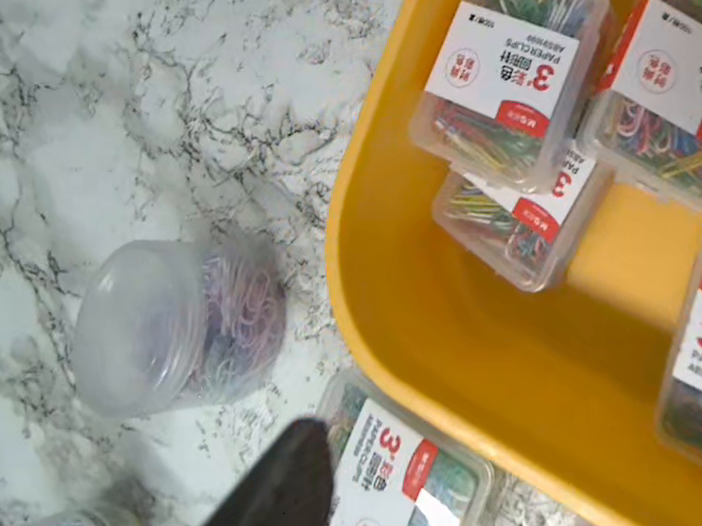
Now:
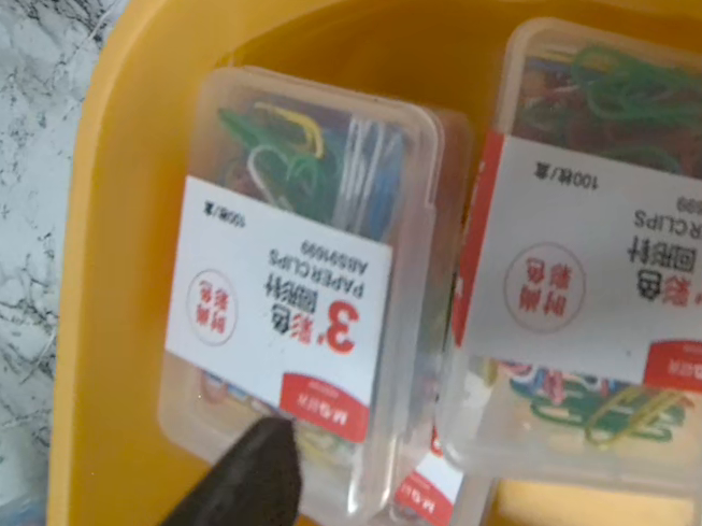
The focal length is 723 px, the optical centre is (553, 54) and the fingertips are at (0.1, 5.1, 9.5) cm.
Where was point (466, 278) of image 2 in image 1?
[615, 62]
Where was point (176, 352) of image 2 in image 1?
[433, 92]
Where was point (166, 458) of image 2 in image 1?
[407, 155]
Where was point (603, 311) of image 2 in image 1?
[683, 92]
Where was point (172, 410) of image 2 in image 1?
[419, 127]
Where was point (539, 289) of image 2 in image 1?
[654, 71]
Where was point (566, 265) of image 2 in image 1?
[669, 63]
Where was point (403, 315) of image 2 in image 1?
[575, 79]
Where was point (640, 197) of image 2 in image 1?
out of view
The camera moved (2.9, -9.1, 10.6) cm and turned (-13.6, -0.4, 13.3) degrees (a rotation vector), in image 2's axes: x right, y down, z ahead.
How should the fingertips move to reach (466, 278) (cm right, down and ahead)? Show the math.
In image 1: (615, 62)
Lens distortion: small
With the camera's turn undone = (615, 62) rotated by (13.6, 0.4, -13.3) degrees = (602, -127)
Disparity in y = -127 - 278 = -405 px
Pixels from centre = -127 - 54 = -181 px
Depth = (focal length * move down - pixels from centre * move ahead) / disparity = (723 * (-9.1) - (-181) * 10.6) / (-405) = (-6579.3 - (-1918.6)) / (-405) = -4660.7 / (-405) = 11.5 cm
Right of the camera: about -1.4 cm
Down from the camera: about 3.3 cm
From the fingertips = (right, down, depth) - fingertips = (-1.4, 3.3, 11.5) - (0.1, 5.1, 9.5) = (-1.5, -1.8, 2.0) cm
Would closing now pinch that exact spot? no
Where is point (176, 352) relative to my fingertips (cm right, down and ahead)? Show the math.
In image 1: (433, 92)
Lens distortion: small
With the camera's turn undone = (433, 92) rotated by (13.6, 0.4, -13.3) degrees = (429, -53)
Disparity in y = -53 - 352 = -405 px
Pixels from centre = -53 - 54 = -107 px
Depth = (focal length * move down - pixels from centre * move ahead) / disparity = (723 * (-9.1) - (-107) * 10.6) / (-405) = (-6579.3 - (-1134.2)) / (-405) = -5445.1 / (-405) = 13.4 cm
Right of the camera: about -6.9 cm
Down from the camera: about 5.2 cm
From the fingertips = (right, down, depth) - fingertips = (-6.9, 5.2, 13.4) - (0.1, 5.1, 9.5) = (-7.0, 0.1, 3.9) cm
Would closing now pinch that exact spot? no
